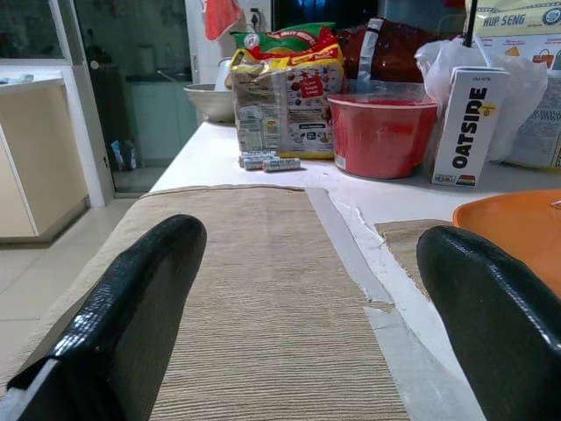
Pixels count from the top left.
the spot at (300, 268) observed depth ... 0.240 m
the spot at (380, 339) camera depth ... 0.181 m
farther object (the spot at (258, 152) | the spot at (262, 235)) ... the spot at (258, 152)
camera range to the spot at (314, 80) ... 0.438 m
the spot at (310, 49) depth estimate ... 0.468 m
